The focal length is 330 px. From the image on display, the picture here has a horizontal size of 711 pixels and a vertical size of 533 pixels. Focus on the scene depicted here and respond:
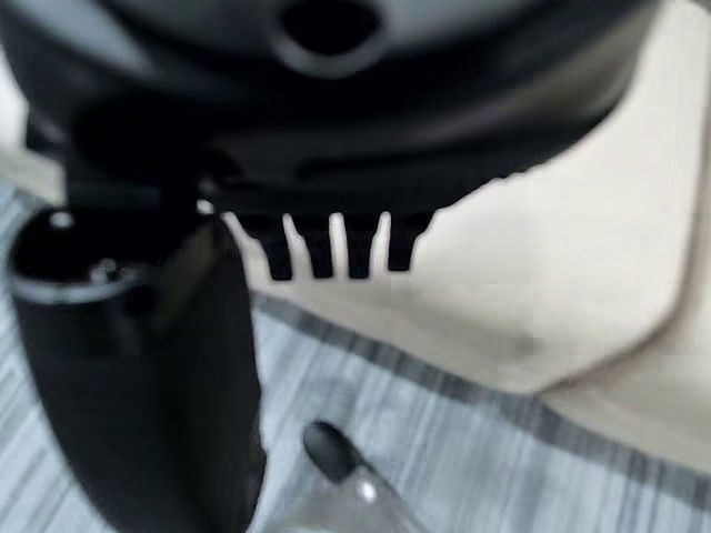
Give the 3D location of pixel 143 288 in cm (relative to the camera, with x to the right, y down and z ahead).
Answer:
(-3.5, 0.1, 5.5)

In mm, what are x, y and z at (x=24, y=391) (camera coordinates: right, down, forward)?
(-712, 240, 715)

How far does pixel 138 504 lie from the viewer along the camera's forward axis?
76 millimetres

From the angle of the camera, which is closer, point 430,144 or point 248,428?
point 430,144

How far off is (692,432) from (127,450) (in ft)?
1.245

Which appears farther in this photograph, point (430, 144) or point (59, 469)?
point (59, 469)

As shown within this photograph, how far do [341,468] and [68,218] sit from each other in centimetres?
60.1

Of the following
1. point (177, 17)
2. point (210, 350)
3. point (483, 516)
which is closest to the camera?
point (177, 17)

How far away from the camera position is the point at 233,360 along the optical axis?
0.079 metres

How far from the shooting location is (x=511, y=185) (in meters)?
0.229

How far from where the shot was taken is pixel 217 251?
71mm

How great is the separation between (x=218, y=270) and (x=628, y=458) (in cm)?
73.0

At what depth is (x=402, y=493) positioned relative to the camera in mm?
550

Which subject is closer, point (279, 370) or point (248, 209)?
point (248, 209)

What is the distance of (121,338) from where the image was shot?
5.7 centimetres

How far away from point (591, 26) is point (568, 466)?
0.689 metres

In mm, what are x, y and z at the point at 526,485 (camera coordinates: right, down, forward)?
(279, 335, 547)

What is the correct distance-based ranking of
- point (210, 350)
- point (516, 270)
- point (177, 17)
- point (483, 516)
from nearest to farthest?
point (177, 17) → point (210, 350) → point (516, 270) → point (483, 516)

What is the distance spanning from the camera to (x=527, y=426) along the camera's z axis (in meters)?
0.572

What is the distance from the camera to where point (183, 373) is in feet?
0.217

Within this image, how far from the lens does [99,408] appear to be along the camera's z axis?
62 mm

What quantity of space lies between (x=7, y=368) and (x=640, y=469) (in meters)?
1.275

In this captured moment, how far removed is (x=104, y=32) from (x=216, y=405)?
0.068 meters
